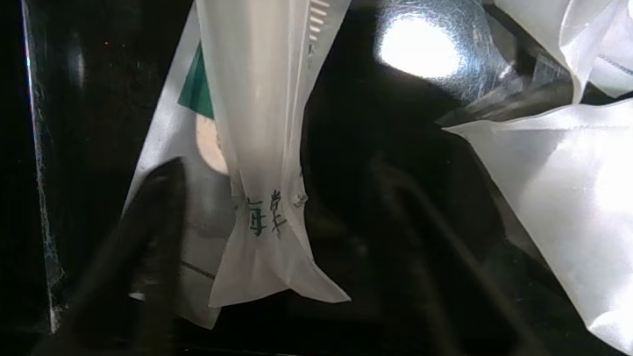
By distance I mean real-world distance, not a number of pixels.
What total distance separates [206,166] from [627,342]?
4.33 inches

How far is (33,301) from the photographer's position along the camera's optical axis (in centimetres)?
16.6

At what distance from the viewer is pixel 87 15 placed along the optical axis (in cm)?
15.8

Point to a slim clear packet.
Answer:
(258, 148)

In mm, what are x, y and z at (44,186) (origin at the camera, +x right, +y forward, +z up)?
(-85, 168, -2)

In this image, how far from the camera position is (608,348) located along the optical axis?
170 mm

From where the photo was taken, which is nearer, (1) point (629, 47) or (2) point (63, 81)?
(1) point (629, 47)

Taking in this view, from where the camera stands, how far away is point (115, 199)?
169mm

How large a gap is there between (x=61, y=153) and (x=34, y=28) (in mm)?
37

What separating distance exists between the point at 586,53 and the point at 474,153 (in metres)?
0.040

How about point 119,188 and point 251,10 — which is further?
point 119,188

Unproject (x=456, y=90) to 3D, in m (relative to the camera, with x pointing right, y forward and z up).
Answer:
(0.036, 0.159, 0.023)

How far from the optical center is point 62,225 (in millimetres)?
171

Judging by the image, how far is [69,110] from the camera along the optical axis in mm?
163

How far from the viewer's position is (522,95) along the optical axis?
0.502 ft

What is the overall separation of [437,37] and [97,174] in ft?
0.341

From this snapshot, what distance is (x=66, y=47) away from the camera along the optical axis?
0.159 m
